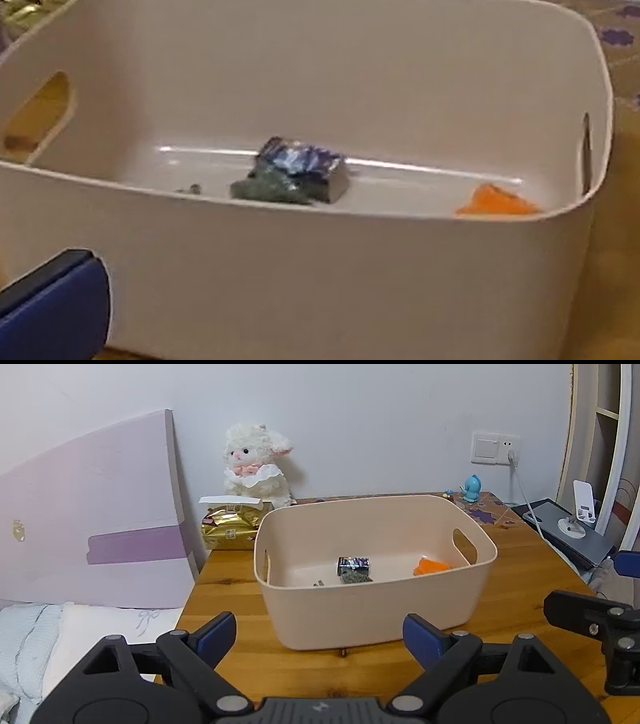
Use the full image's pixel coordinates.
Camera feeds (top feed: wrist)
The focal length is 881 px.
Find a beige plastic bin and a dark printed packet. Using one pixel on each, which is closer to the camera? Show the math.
Beige plastic bin: pixel (314, 302), depth ≈ 34.0 cm
Dark printed packet: pixel (305, 161), depth ≈ 50.4 cm
Depths: 34.0 < 50.4
Closer to the camera: beige plastic bin
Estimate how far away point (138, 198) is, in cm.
32.2
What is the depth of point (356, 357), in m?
0.355
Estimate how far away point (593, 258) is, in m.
0.469
